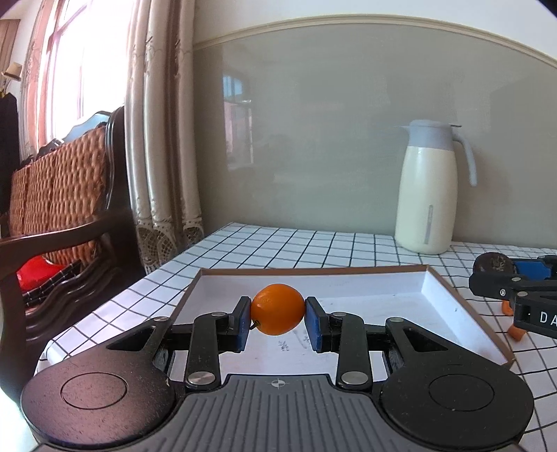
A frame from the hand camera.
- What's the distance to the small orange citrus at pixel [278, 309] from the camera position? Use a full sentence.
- The camera's distance to the small orange citrus at pixel [278, 309] comes out to 13.6 cm.
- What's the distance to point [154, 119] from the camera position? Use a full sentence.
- The camera's distance to point [154, 119] comes out to 57.6 cm.
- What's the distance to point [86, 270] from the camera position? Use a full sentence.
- The camera's distance to point [86, 270] comes out to 61.4 cm.
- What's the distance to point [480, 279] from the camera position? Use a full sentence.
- The camera's distance to point [480, 279] comes out to 14.9 cm.
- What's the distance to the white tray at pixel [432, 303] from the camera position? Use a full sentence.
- The camera's distance to the white tray at pixel [432, 303] comes out to 30.9 cm.
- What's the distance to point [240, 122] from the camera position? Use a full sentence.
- The camera's distance to point [240, 122] comes out to 65.7 cm.
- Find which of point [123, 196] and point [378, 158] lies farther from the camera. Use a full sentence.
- Between point [123, 196] and point [378, 158], the greater distance from the camera belongs to point [123, 196].
